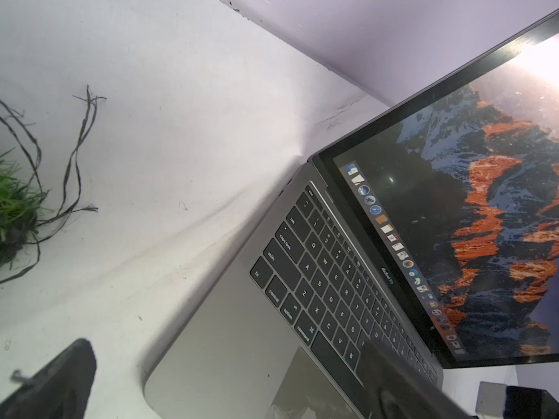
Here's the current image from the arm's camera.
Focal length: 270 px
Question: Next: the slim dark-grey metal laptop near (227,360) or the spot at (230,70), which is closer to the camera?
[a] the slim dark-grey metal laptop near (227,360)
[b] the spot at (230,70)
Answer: a

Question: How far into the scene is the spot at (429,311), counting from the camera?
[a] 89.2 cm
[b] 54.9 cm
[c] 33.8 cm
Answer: c

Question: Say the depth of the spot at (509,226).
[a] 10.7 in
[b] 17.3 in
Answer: a

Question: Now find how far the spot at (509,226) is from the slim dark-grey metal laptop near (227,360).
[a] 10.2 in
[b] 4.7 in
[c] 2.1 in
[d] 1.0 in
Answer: a

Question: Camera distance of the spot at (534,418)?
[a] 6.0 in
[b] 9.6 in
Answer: b

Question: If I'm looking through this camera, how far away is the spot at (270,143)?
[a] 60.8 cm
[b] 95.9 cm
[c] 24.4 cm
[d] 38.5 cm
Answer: c

